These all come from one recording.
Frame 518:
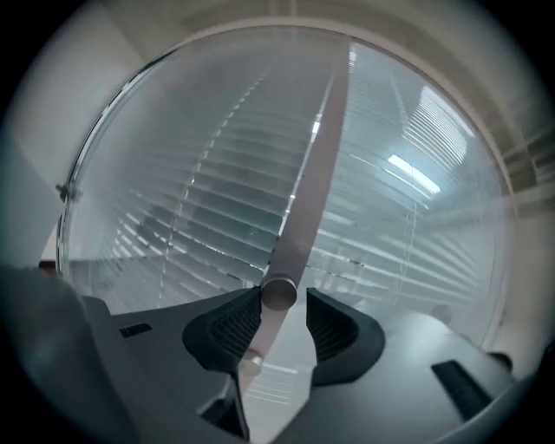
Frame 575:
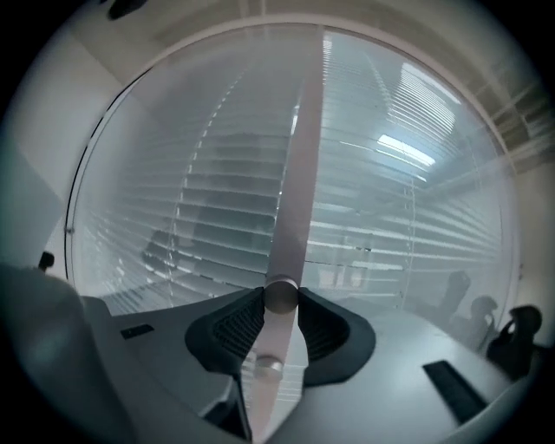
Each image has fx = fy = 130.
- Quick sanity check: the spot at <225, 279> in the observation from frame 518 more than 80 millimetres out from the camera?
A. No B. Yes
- B.
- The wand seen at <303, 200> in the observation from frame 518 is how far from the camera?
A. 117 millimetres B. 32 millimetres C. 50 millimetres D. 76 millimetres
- A.
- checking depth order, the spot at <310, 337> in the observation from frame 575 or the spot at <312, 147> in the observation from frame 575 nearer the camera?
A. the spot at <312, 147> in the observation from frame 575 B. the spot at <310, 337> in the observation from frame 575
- B.
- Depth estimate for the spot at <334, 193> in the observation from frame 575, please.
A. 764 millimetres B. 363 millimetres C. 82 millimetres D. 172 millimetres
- D.
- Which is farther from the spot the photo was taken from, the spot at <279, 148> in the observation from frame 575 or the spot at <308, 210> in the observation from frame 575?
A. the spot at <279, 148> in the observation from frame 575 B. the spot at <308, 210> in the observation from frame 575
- A.
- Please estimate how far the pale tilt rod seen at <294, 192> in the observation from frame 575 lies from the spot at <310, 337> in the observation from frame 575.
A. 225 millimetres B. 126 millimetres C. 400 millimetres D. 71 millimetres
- B.
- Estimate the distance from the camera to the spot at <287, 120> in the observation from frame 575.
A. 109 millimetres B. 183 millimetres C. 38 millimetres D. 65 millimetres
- B.
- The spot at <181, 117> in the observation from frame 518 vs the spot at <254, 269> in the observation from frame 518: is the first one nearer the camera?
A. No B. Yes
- A.
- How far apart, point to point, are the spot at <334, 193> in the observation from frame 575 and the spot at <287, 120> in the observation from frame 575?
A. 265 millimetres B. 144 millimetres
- B.
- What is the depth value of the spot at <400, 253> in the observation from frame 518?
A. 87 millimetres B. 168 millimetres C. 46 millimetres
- B.
